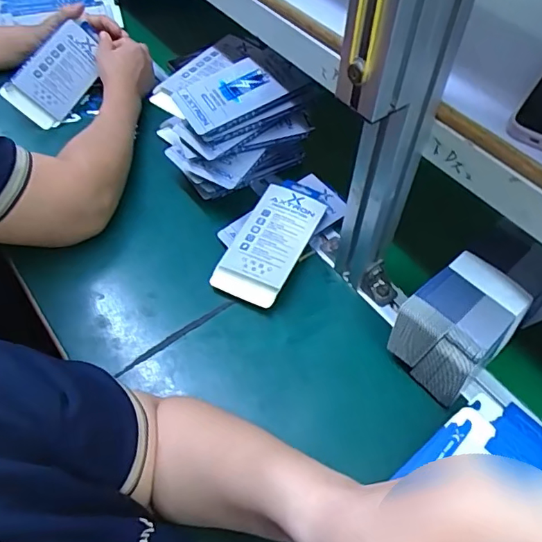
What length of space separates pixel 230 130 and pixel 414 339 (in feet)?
0.999

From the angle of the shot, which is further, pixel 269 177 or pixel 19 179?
pixel 269 177

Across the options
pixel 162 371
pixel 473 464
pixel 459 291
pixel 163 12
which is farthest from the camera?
pixel 163 12

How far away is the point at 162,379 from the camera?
510mm

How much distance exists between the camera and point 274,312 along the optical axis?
555 mm

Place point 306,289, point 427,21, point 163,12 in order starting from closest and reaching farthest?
point 427,21, point 306,289, point 163,12

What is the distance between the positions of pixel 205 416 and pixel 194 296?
20.9 centimetres

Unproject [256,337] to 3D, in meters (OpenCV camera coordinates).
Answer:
(-0.015, 0.072, 0.542)

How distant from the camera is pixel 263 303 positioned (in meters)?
0.540

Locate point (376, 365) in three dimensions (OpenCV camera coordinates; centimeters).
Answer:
(11.0, 9.8, 51.9)

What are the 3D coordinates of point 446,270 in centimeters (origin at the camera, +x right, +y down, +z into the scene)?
(16.8, 0.0, 47.8)

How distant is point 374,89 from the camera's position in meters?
0.339

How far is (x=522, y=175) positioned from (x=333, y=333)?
251 millimetres

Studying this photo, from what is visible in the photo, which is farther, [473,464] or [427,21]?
[427,21]

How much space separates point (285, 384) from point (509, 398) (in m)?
0.223

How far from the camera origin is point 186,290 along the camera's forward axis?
22.38 inches

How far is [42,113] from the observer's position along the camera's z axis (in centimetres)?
71.8

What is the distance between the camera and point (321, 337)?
1.769 feet

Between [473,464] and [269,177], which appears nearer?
[473,464]

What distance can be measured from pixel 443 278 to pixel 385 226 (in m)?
0.076

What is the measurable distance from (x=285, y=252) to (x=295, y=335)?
0.093 m

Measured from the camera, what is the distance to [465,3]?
32.6cm

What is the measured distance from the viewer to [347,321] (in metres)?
0.546
